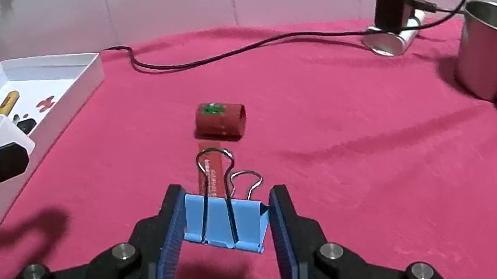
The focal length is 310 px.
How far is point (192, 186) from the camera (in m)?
0.244
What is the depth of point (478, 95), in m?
0.258
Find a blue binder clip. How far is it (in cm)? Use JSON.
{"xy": [225, 222], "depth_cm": 11.3}
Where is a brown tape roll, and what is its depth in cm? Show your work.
Pixel: (220, 121)
Endpoints: (196, 120), (245, 122)
Apparent size = sqrt((245 - 196)^2 + (122 - 120)^2) = 49 px
Real size ≈ 4.4 cm
Distance from the camera = focal length * real size / apparent size = 310 * 4.4 / 49 = 27.8 cm
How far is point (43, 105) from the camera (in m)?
0.377
